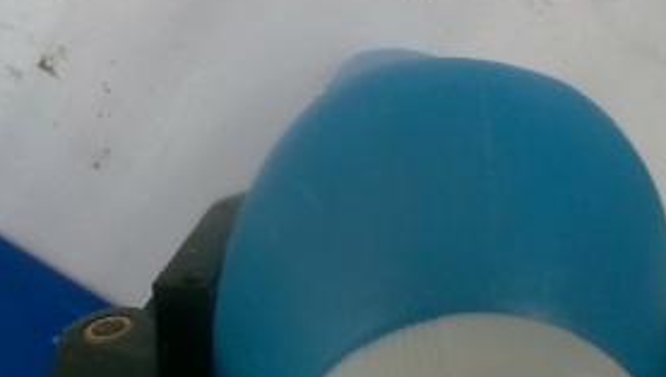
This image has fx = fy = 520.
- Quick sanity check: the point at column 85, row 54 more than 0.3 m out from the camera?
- no
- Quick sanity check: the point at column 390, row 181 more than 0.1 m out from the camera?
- no
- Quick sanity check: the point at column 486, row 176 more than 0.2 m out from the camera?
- no
